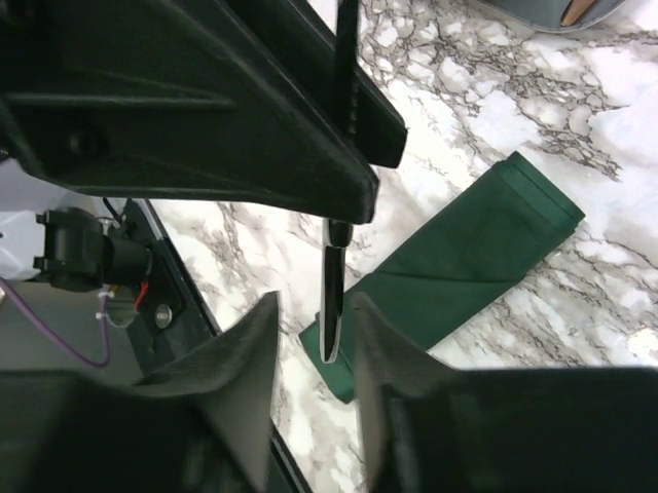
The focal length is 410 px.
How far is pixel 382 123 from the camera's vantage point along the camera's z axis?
0.10 meters

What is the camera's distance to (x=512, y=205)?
0.30 meters

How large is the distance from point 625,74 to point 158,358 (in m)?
0.56

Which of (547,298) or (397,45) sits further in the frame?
(397,45)

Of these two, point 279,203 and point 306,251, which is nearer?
point 279,203

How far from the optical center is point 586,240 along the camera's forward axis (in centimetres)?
30.3

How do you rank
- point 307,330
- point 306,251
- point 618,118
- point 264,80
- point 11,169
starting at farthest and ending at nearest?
1. point 11,169
2. point 306,251
3. point 307,330
4. point 618,118
5. point 264,80

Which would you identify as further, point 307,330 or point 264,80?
point 307,330

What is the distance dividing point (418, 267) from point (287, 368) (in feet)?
0.59

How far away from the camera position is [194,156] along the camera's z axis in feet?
0.30

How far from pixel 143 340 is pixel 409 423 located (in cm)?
55.7

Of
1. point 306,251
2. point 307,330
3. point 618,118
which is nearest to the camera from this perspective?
point 618,118

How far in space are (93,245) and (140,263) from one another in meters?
0.08

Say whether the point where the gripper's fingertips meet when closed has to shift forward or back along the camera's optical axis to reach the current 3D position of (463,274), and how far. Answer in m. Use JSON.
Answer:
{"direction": "forward", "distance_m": 0.175}

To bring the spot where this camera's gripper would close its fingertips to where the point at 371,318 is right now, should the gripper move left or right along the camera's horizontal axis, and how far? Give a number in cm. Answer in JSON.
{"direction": "right", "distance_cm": 1.7}

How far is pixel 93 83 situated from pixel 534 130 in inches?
13.20

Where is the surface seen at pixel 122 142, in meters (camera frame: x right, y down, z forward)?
(-0.049, -0.025, 0.094)

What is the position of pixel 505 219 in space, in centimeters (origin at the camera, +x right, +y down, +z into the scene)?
(13.1, -2.2, 30.4)

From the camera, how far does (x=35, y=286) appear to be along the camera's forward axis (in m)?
0.69

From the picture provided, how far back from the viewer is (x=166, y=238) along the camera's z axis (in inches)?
21.37

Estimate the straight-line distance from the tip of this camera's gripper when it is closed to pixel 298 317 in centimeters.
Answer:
27.7

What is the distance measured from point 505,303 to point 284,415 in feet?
0.80

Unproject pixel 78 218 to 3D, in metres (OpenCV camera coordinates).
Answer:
(-0.280, -0.034, 0.442)

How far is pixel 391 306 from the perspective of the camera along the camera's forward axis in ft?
1.14

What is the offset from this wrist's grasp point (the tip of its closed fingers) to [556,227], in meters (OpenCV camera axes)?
(0.168, -0.035, 0.139)

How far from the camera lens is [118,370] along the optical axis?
551 mm

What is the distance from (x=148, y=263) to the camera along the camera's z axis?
0.53m
